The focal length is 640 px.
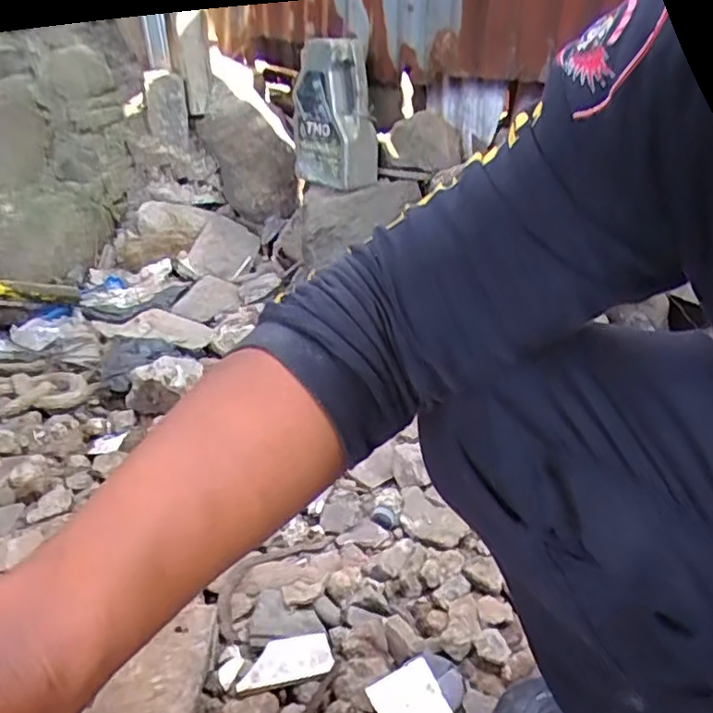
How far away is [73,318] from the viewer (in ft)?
4.585

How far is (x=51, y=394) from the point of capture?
115.2 centimetres

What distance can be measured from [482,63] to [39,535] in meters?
1.159

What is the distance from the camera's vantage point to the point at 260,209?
1.632 meters

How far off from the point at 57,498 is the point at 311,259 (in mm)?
720

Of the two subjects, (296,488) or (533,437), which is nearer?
(296,488)

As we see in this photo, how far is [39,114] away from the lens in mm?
1215

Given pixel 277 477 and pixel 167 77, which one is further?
pixel 167 77

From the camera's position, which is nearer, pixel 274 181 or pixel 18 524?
pixel 18 524

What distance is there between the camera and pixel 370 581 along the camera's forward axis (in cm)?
76.7

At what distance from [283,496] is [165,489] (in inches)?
2.00

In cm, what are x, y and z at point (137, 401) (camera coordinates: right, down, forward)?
(-38.4, 7.8, 112.0)

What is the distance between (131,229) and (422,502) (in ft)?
3.535

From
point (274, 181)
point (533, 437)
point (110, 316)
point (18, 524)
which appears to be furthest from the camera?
point (274, 181)

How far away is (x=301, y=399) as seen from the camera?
0.281m

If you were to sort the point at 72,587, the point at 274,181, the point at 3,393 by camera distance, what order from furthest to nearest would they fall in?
the point at 274,181, the point at 3,393, the point at 72,587

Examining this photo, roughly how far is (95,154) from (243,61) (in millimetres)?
518

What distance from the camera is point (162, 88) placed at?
1.451 m

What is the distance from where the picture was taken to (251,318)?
1326mm

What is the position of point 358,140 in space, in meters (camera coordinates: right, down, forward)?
(0.005, -0.453, 1.343)

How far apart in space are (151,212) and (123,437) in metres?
0.696

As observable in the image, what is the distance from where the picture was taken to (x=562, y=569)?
0.347 m

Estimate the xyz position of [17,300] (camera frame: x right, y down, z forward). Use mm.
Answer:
(-696, -115, 1311)
